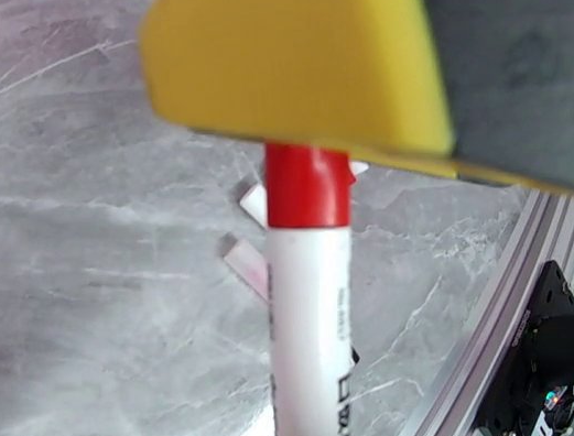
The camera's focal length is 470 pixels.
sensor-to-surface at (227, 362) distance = 22.1 cm.
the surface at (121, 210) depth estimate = 21.5 cm.
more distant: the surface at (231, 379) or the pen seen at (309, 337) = The surface at (231, 379).
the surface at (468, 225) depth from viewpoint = 34.9 cm.
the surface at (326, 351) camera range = 7.2 cm.
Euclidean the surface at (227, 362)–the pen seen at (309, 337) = 16.3 cm.
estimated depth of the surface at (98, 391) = 18.5 cm.
